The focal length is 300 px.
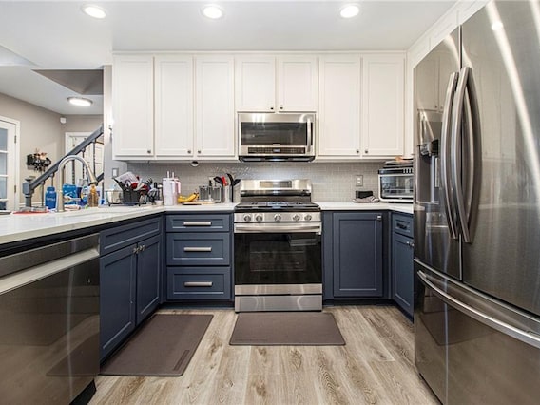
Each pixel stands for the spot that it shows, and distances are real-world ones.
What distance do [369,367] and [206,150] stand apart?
7.44ft

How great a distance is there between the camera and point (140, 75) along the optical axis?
293cm

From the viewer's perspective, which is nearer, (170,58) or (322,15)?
(322,15)

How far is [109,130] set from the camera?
10.6ft

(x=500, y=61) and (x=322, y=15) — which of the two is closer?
(x=500, y=61)

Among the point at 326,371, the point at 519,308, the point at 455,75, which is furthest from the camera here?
the point at 326,371

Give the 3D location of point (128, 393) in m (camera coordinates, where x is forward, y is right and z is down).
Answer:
(1.52, -0.72, 0.97)

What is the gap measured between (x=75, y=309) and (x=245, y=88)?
2.33 m

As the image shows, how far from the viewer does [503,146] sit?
3.10 ft

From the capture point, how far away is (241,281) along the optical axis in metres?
2.55

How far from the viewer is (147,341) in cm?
202

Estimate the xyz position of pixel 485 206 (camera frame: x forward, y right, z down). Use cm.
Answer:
(102, 74, 1)

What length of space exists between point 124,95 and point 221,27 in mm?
1195

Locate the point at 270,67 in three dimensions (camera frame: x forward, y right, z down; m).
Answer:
(2.90, 0.01, -1.32)

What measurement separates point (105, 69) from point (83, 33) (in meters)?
0.64

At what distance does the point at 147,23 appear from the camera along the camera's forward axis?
8.00ft

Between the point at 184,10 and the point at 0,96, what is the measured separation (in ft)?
14.5

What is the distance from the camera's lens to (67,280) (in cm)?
126

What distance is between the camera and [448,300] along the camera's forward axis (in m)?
1.22

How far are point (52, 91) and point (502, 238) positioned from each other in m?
5.94

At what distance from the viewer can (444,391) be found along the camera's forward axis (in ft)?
4.22

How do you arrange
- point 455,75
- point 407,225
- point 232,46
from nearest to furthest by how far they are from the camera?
point 455,75
point 407,225
point 232,46

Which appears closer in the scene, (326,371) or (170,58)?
(326,371)
